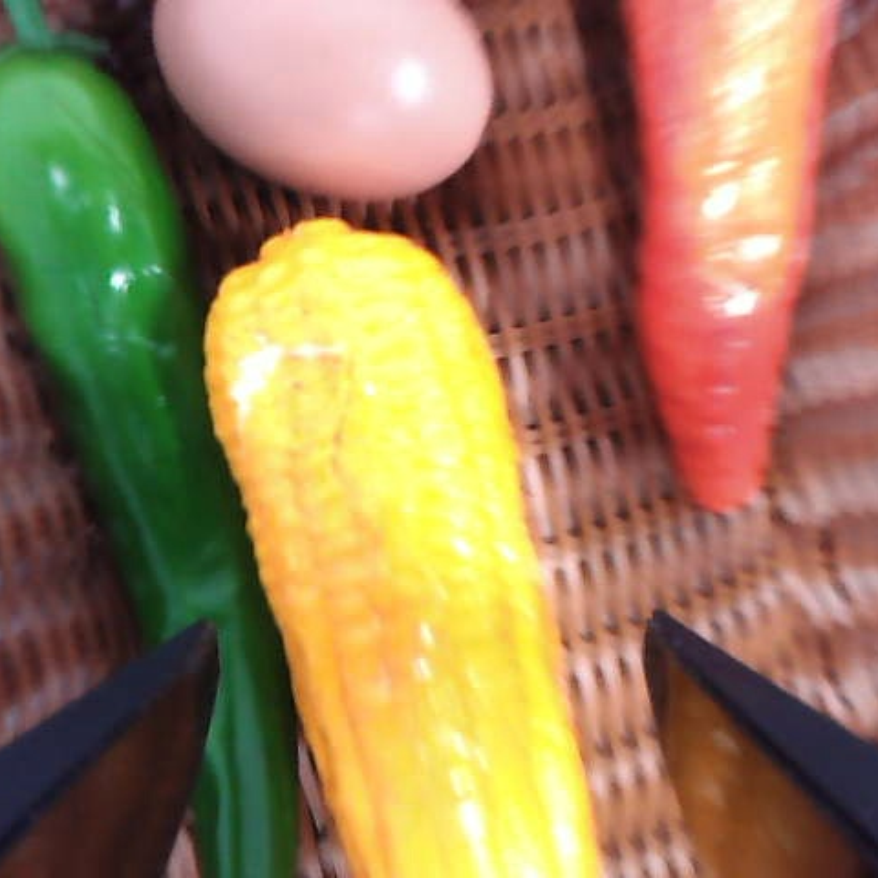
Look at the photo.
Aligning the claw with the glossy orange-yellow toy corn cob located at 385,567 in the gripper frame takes 0.8 centimetres left and 0.9 centimetres up.
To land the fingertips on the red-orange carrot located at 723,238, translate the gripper 5.0 centimetres right, 5.3 centimetres up and 4.5 centimetres forward.
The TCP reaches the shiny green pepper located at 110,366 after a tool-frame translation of 5.6 centimetres left, 3.3 centimetres up and 3.1 centimetres forward.
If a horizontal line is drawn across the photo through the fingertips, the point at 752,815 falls below it.
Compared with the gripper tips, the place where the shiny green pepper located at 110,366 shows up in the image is higher.
